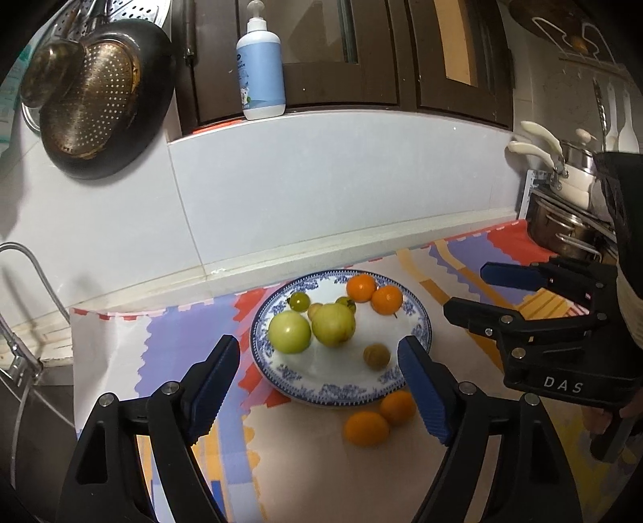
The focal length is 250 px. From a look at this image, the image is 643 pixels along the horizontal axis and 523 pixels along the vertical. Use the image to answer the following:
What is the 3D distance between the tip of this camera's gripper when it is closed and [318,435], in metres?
0.13

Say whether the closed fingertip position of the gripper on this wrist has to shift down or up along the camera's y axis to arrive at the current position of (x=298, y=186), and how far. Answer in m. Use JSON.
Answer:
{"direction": "up", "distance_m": 0.154}

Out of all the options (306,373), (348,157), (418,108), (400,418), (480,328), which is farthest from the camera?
(418,108)

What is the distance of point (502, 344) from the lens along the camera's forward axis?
89mm

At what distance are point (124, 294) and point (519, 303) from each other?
63.7 centimetres

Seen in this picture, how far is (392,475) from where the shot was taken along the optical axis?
15.0 centimetres

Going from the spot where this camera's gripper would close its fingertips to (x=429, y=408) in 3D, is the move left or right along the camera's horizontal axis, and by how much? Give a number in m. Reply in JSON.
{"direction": "right", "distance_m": 0.040}

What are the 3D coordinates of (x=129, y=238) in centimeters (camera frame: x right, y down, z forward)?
(-27.6, -5.1, 28.0)

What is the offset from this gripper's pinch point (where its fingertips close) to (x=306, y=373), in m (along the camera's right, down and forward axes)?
(-0.012, 0.071, 0.117)

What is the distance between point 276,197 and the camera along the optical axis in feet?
1.06

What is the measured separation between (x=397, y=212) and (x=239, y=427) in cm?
38.2

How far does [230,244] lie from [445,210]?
1.269ft

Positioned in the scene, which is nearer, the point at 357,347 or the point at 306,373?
the point at 306,373

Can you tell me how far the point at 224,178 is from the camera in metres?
0.29

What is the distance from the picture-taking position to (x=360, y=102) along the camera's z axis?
33.5cm

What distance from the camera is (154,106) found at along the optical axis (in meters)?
0.19

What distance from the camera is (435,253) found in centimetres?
41.4

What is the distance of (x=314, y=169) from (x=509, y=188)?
491mm

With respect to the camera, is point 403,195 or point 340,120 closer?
point 340,120

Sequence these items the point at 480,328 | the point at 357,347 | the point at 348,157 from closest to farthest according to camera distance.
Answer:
the point at 480,328
the point at 357,347
the point at 348,157

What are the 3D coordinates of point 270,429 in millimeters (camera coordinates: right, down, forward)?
(-46, 149, 199)

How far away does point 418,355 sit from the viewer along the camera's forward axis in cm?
9.4

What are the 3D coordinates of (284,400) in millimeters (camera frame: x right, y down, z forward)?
(-35, 129, 226)

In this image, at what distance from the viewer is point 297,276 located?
0.38 meters

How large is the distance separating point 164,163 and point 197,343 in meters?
0.24

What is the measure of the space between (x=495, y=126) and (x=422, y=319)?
1.743 ft

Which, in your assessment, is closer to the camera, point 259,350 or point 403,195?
point 259,350
